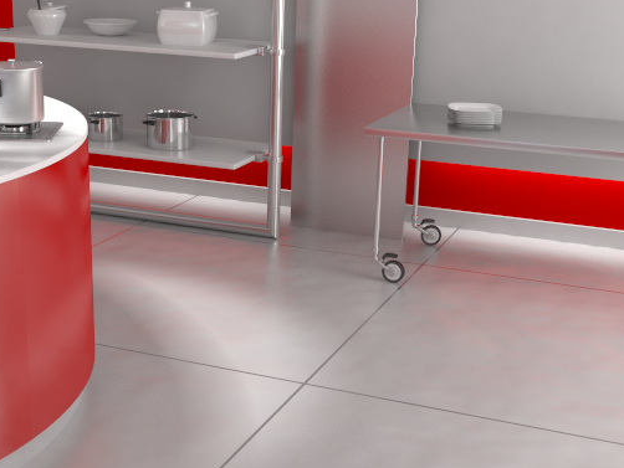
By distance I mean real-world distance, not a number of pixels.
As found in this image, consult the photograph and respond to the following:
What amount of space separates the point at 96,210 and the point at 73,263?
2547 mm

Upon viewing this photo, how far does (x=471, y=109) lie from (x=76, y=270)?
217 cm

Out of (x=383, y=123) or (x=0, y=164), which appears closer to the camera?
(x=0, y=164)

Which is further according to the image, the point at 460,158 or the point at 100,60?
the point at 100,60

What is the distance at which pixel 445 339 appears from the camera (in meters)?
4.22

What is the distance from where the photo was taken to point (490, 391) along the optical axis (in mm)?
3766

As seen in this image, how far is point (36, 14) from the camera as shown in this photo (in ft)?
17.9

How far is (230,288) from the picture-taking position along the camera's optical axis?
4708 mm

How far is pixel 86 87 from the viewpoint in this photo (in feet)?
19.7

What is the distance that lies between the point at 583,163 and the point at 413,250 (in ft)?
2.89

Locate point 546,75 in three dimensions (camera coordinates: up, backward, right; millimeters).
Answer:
(722, -5114, 1064)

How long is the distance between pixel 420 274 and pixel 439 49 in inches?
43.2

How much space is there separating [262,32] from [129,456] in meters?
2.89

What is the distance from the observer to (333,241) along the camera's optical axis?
5.44 metres

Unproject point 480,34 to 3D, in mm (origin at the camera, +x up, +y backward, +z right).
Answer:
(920, -5174, 774)

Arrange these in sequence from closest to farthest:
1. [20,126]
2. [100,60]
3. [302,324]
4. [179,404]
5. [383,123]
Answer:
[20,126] < [179,404] < [302,324] < [383,123] < [100,60]

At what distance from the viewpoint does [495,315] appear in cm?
449

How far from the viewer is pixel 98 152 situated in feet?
17.7

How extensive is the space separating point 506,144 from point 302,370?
4.31 ft

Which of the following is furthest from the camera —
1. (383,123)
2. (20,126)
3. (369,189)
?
(369,189)

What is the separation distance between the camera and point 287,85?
5.58 metres

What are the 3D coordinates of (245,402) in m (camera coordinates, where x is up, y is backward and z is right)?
(-0.56, -3.60, -0.22)

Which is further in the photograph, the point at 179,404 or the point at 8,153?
the point at 179,404
